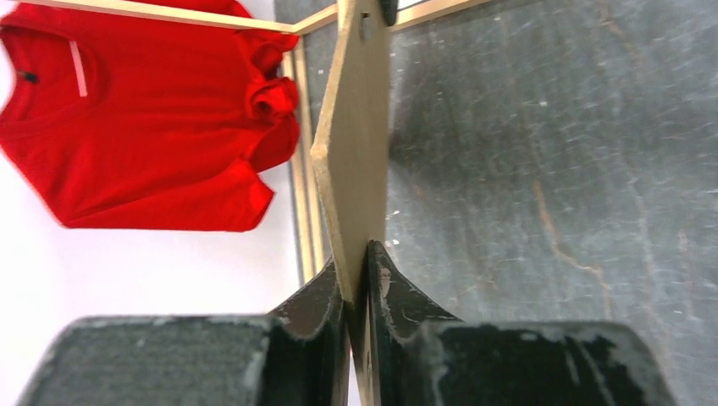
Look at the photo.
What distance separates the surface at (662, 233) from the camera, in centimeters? about 30.8 centimeters
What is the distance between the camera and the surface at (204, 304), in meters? about 0.733 meters
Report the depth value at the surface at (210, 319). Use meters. about 0.034 meters
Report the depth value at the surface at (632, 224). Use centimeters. about 32.4 centimeters
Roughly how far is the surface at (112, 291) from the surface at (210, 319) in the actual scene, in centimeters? about 74.2 centimeters
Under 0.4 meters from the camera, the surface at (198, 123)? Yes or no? no
